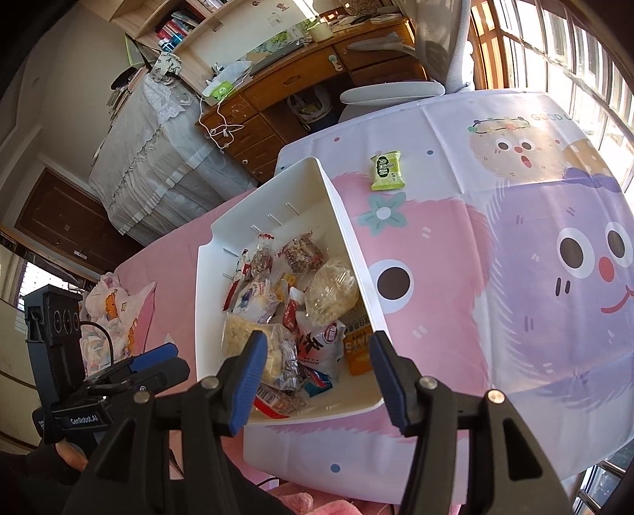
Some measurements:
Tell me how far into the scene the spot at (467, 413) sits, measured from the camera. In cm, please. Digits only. 6.3
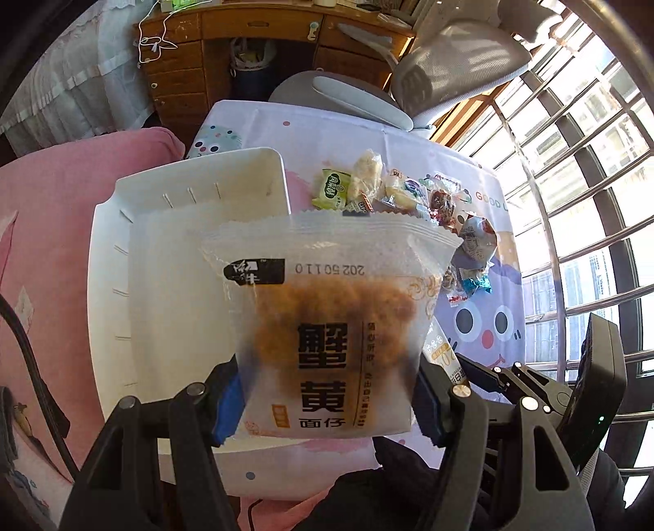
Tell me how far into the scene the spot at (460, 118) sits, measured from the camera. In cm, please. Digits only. 69.4
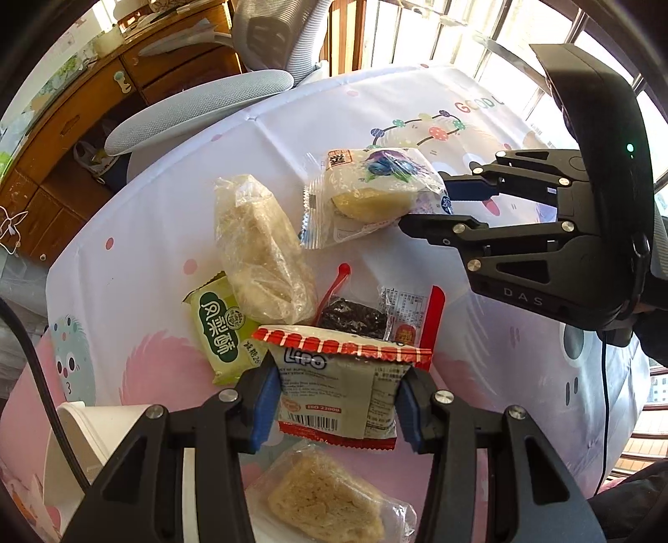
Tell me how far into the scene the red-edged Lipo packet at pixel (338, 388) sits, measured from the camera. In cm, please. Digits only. 9.7
